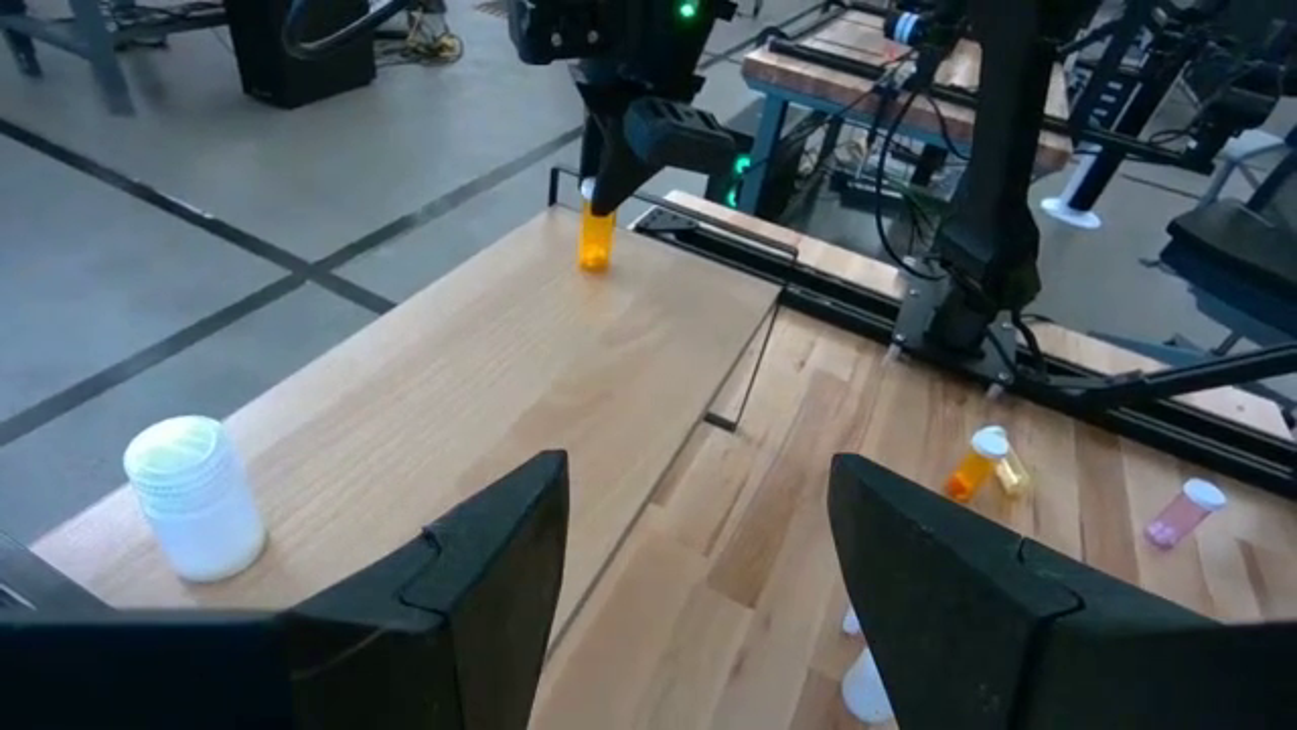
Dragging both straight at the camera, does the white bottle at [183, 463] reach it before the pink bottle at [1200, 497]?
Yes
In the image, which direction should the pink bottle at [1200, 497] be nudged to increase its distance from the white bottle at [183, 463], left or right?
Right
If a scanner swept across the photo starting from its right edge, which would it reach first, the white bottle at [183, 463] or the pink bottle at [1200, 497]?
The pink bottle
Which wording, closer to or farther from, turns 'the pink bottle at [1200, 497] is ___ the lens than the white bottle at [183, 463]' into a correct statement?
Farther from
